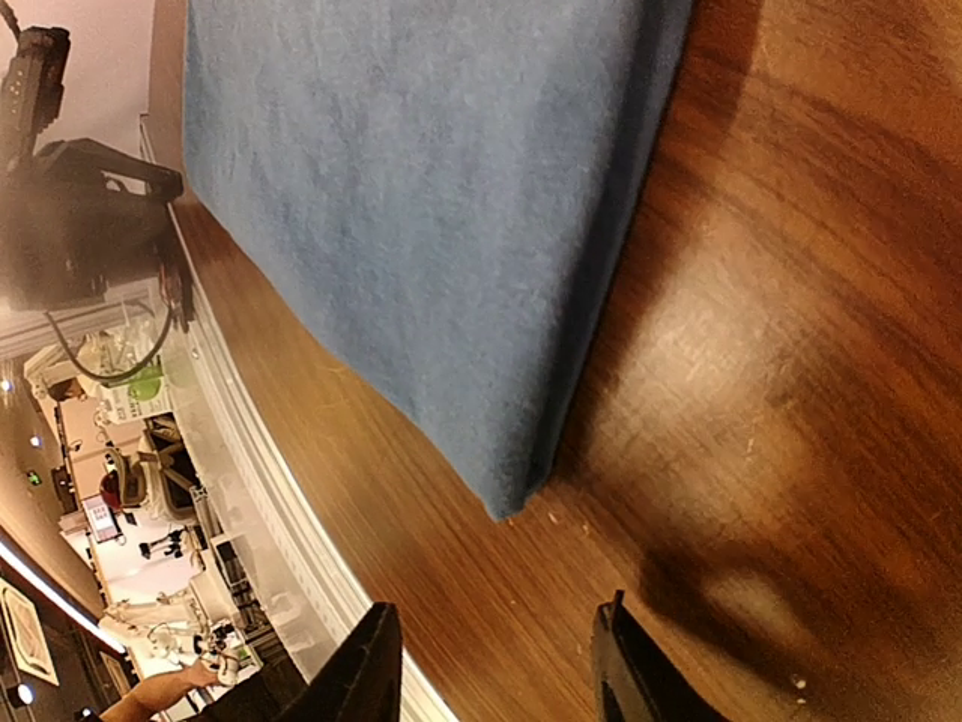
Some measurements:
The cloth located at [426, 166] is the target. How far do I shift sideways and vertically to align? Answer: 1.4 centimetres to the left; 8.3 centimetres up
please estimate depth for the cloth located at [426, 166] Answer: 9.5 centimetres
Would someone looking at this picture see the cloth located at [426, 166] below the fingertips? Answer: no
